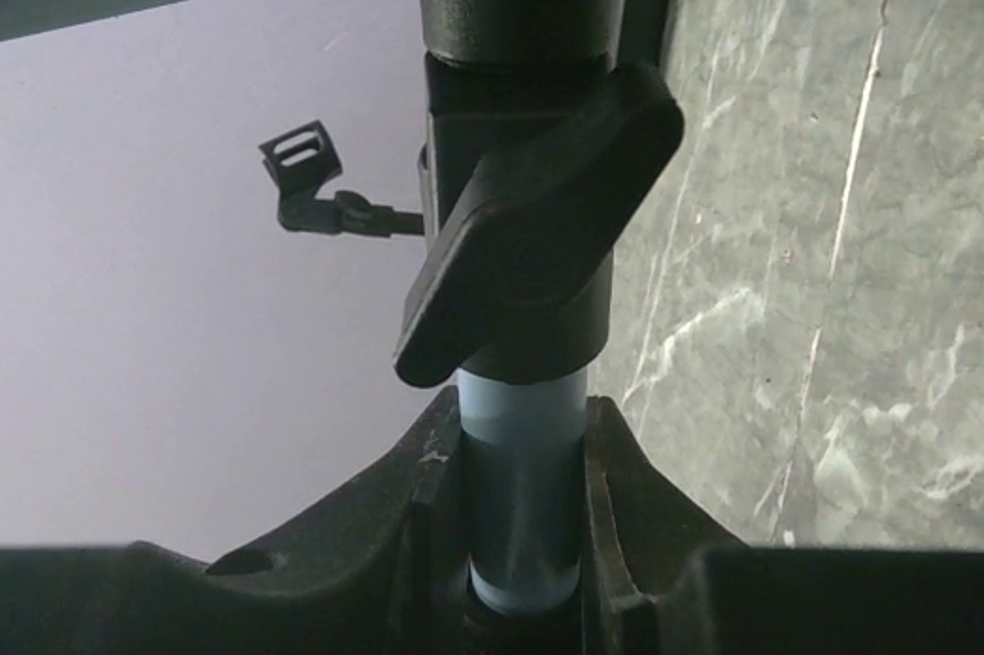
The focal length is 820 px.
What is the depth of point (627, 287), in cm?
40.8
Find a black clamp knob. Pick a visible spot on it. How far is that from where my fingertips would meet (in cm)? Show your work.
Where the fingertips would meet: pixel (528, 407), depth ≈ 14.9 cm
Black clamp knob: pixel (554, 193), depth ≈ 8.7 cm
Ahead = object depth − fingertip depth = 8.7 − 14.9 = -6.2 cm
Right of the fingertips ≈ 0.5 cm
Down from the fingertips ≈ -3.0 cm
Straight-line distance = √(ahead² + right² + down²) = √((-6.2)² + 0.5² + (-3.0)²) = 6.9 cm
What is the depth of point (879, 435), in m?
0.191
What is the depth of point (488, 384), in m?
0.112
